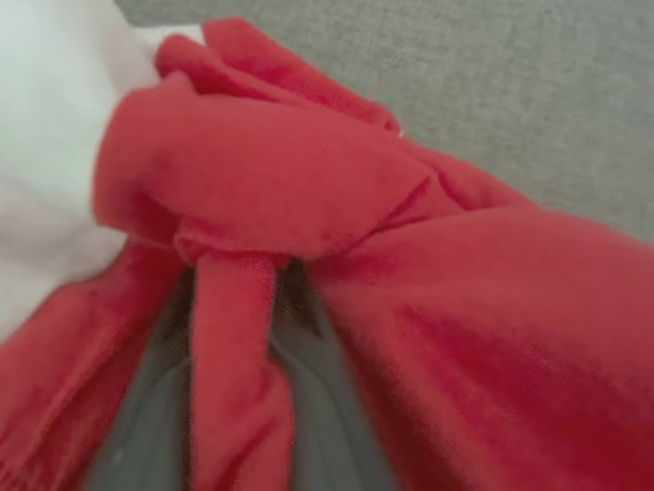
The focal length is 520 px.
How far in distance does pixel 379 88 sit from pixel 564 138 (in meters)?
0.043

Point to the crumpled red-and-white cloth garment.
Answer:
(511, 321)

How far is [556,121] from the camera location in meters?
0.128

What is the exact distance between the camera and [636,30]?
0.142 meters

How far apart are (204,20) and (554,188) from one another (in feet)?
0.290

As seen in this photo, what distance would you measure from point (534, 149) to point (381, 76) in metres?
0.038

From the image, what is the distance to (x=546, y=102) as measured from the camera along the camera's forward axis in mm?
129

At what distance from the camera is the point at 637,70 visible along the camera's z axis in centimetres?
13.8

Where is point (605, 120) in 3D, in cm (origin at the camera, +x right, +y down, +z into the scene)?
(6.4, -2.9, 13.1)

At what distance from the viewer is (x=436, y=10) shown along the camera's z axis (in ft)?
0.433

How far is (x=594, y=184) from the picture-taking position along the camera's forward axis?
0.126 meters

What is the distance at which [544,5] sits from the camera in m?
0.138

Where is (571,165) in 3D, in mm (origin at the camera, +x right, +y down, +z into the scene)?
(54, -18, 126)

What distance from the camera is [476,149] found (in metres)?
0.122
